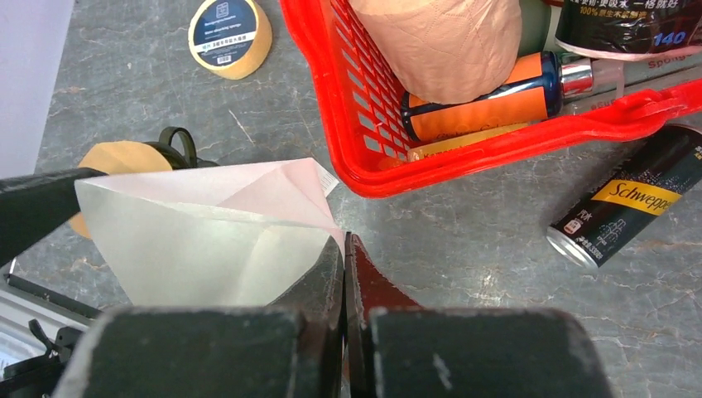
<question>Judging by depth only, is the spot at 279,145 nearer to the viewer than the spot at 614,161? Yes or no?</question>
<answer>No</answer>
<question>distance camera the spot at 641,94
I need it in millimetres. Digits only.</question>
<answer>157</answer>
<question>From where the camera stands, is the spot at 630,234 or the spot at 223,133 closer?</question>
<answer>spot at 630,234</answer>
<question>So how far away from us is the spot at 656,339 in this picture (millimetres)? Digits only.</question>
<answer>349</answer>
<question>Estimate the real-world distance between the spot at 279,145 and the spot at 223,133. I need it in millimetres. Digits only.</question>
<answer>90</answer>
